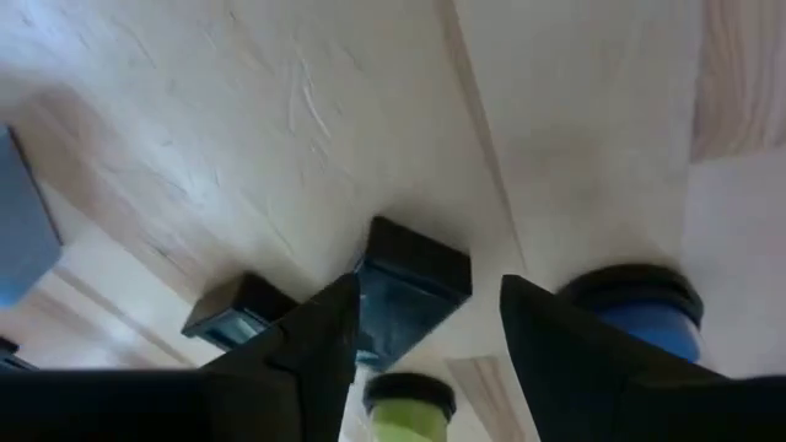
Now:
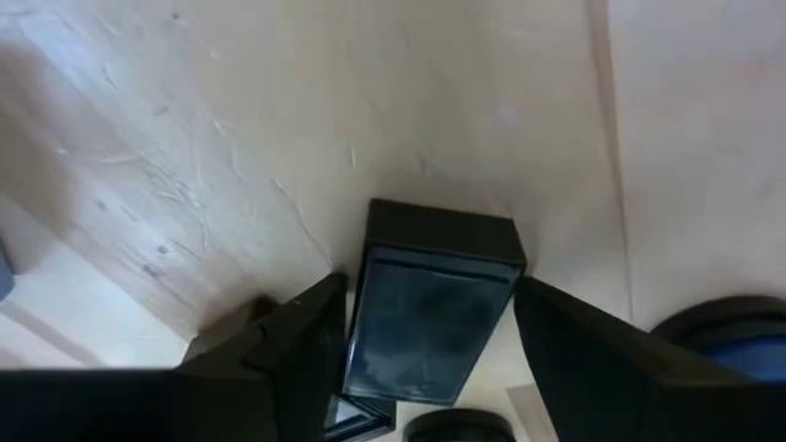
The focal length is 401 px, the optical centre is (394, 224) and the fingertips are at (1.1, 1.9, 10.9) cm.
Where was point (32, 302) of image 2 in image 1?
[74, 266]
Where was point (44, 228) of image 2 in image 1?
[81, 213]
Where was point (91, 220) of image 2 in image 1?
[116, 212]
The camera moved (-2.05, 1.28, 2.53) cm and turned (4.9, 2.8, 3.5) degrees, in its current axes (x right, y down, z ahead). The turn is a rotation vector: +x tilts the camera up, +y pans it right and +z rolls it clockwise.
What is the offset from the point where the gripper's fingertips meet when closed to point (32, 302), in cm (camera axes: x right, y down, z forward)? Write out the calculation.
In image 1: (74, 266)
Lens distortion: small
With the camera's turn undone = (74, 266) rotated by (-4.9, -2.8, -3.5) degrees = (40, 325)
Parallax in y = 325 - 302 = 23 px
Pixels from centre = 325 - 224 = 101 px
Depth = (focal length * move down - pixels from centre * move ahead) / parallax = (401 * 1.28 - 101 * 2.53) / 23 = (513.28 - 255.53) / 23 = 257.75 / 23 = 11.2 cm
Right of the camera = (x - centre x) * depth / focal length = (32 - 394) * 11.2 / 401 = -10.1 cm
Down from the camera = (y - centre y) * depth / focal length = (302 - 224) * 11.2 / 401 = 2.2 cm
Offset = (right, down, depth) - fingertips = (-10.1, 2.2, 11.2) - (1.1, 1.9, 10.9) = (-11.2, 0.3, 0.3) cm
Is that point where the fingertips would close? no
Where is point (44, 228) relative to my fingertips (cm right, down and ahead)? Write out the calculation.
In image 1: (81, 213)
Lens distortion: small
With the camera's turn undone = (81, 213) rotated by (-4.9, -2.8, -3.5) degrees = (48, 268)
Parallax in y = 268 - 228 = 40 px
Pixels from centre = 268 - 224 = 44 px
Depth = (focal length * move down - pixels from centre * move ahead) / parallax = (401 * 1.28 - 44 * 2.53) / 40 = (513.28 - 111.32) / 40 = 401.96 / 40 = 10.0 cm
Right of the camera = (x - centre x) * depth / focal length = (44 - 394) * 10.0 / 401 = -8.7 cm
Down from the camera = (y - centre y) * depth / focal length = (228 - 224) * 10.0 / 401 = 0.1 cm
Offset = (right, down, depth) - fingertips = (-8.7, 0.1, 10.0) - (1.1, 1.9, 10.9) = (-9.8, -1.8, -0.9) cm
Is that point where the fingertips would close? no
